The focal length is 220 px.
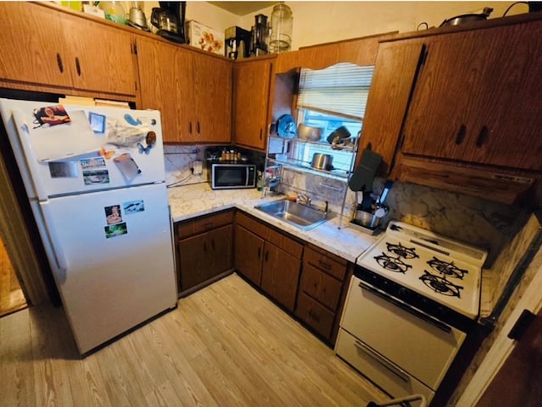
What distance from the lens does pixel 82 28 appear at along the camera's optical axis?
1344 millimetres

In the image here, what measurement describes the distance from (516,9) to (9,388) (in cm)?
357

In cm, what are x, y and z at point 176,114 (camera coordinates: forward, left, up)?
(191, 83, 78)

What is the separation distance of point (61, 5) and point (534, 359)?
2.70 m

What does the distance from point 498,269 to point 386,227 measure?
0.65m

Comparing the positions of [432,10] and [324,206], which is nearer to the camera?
[432,10]

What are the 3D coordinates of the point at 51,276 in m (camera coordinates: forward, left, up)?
(1.84, 1.86, -0.61)

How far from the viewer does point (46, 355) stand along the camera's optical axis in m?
1.49

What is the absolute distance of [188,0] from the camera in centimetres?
198

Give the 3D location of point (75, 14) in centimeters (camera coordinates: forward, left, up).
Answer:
(131, 118, 114)

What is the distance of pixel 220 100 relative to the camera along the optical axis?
2.15 m

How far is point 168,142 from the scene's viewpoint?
193 cm

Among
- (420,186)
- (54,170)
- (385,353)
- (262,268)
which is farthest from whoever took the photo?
(262,268)

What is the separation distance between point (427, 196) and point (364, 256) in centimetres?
68

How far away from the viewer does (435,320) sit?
107 cm

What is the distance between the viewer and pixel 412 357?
1.21 metres

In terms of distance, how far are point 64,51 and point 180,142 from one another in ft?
2.88

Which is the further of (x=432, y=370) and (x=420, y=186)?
(x=420, y=186)

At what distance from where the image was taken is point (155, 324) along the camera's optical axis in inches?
69.6

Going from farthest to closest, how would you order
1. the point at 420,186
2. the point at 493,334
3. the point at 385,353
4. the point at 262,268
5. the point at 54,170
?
the point at 262,268
the point at 420,186
the point at 385,353
the point at 54,170
the point at 493,334

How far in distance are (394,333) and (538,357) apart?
73cm

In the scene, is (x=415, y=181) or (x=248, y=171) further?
(x=248, y=171)

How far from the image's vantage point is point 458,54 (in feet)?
3.53
